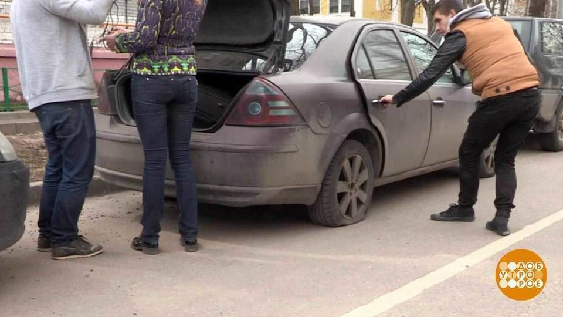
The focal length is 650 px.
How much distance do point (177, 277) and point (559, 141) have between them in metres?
6.70

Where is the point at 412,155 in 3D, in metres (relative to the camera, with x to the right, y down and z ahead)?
(1.09, -0.02, 5.45)

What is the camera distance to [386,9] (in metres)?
28.3

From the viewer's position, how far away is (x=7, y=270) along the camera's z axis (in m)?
3.90

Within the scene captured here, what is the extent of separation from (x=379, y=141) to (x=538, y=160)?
159 inches

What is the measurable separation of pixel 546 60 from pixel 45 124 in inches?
274

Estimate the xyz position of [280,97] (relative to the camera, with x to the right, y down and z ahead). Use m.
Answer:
(-0.01, -0.40, 4.23)

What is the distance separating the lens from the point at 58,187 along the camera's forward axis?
4.09 meters

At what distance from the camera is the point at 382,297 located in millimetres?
3545

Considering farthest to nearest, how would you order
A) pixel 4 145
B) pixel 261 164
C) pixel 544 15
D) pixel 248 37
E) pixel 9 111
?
pixel 544 15 > pixel 9 111 > pixel 248 37 > pixel 261 164 > pixel 4 145

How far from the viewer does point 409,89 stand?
4.80 m

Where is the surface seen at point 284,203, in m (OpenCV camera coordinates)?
(0.02, 0.30, 4.42)

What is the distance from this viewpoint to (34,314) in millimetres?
3262

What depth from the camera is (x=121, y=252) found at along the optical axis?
14.1 ft

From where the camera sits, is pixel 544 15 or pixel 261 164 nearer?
pixel 261 164

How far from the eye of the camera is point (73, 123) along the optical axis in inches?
153

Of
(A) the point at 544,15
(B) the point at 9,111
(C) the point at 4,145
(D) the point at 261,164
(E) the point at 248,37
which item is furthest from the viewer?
(A) the point at 544,15

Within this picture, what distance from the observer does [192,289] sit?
11.9ft

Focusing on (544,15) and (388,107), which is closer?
(388,107)

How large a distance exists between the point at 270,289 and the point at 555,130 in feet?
20.8

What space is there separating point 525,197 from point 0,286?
451cm

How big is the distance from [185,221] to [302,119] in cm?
102

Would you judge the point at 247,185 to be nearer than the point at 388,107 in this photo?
Yes
